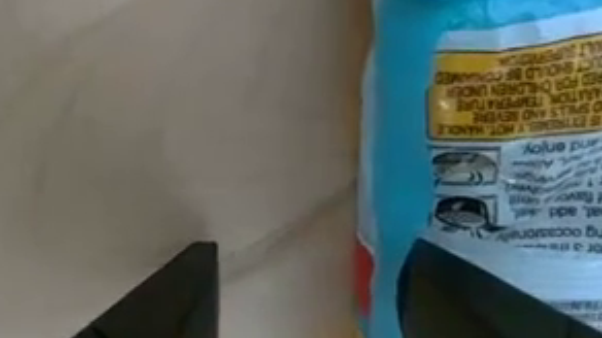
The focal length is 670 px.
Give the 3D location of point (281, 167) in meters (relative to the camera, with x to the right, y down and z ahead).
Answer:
(-0.004, 0.000, 0.109)

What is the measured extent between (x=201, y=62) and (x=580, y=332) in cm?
5.7

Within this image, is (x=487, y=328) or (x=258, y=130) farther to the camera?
(x=258, y=130)

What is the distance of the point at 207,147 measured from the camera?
0.100m

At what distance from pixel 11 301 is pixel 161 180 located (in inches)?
1.12

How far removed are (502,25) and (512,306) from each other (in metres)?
0.036

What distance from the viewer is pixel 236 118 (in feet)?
0.329

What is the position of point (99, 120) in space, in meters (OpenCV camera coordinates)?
(-0.028, -0.007, 0.089)

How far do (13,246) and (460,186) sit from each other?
6.5 cm

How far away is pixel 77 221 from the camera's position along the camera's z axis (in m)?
0.095

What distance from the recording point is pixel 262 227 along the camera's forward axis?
113 mm

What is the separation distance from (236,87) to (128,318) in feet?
0.125

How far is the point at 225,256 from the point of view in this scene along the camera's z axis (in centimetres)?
11.2

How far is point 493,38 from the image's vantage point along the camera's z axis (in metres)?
0.091

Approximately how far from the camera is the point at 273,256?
117 millimetres

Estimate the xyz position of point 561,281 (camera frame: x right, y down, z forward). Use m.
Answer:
(0.041, 0.018, 0.109)

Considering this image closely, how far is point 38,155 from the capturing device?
3.42 inches

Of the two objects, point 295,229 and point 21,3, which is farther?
point 295,229

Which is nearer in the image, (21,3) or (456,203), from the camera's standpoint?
(21,3)

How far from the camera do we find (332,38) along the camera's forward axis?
102 millimetres

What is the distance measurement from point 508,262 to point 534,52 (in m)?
0.033
